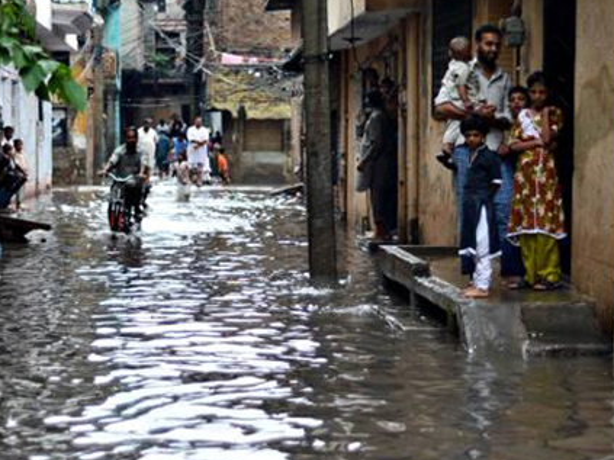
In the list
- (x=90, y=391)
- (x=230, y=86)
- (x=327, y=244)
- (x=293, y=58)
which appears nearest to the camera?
(x=90, y=391)

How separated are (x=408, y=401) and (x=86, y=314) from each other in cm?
446

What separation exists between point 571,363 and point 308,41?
5.39 meters

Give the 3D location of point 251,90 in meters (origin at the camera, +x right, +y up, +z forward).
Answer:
(-1.79, 4.53, 49.83)

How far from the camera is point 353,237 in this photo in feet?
68.0

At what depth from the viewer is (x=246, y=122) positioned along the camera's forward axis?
165 ft

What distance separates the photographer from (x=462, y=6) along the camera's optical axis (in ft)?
49.4

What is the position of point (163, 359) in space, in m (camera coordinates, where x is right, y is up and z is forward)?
(-0.89, -0.80, 9.50)

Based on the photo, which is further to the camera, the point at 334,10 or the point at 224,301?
the point at 334,10

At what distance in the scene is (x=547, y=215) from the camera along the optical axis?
10.1 m

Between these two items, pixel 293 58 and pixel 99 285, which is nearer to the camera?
pixel 99 285

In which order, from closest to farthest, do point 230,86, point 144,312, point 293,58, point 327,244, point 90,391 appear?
point 90,391 < point 144,312 < point 327,244 < point 293,58 < point 230,86

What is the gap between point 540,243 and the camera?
10.3 m

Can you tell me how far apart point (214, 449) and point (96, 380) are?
2036 millimetres

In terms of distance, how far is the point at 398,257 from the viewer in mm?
12800

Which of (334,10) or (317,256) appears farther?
(334,10)

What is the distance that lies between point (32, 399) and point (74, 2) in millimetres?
25552

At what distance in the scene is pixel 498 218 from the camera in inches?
418

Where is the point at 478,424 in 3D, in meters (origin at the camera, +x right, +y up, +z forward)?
(0.83, -0.94, 7.41)

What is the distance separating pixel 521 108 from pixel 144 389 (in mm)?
3666

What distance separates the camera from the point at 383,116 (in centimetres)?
1740

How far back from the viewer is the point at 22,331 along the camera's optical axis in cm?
1093

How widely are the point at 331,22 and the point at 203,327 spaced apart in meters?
11.9
